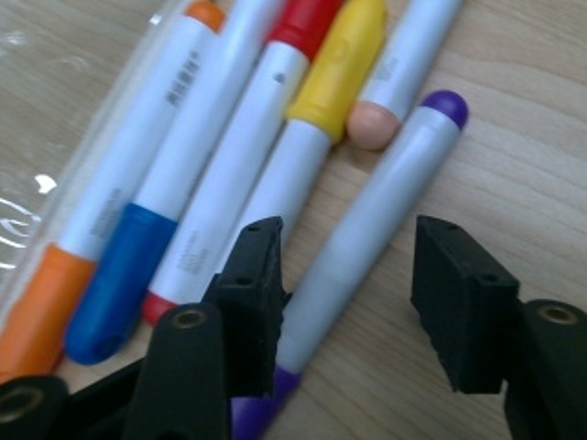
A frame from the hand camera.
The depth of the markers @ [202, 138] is 12.1 cm.
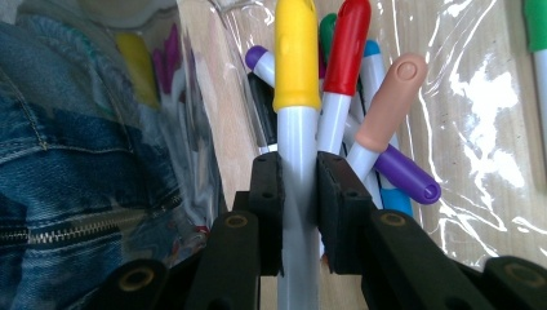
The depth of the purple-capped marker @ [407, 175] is 15.4 cm.
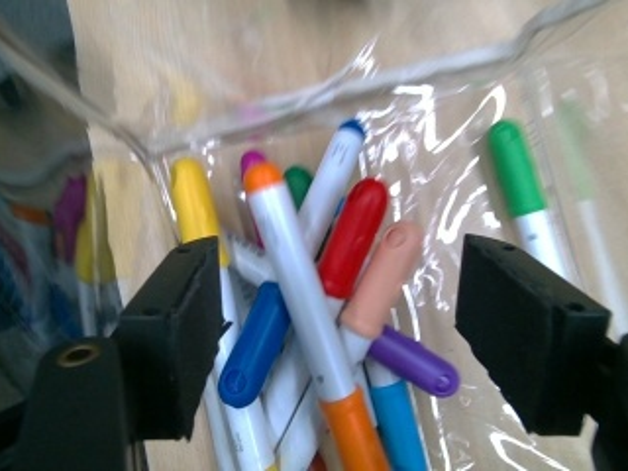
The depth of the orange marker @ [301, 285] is 15.7 cm.
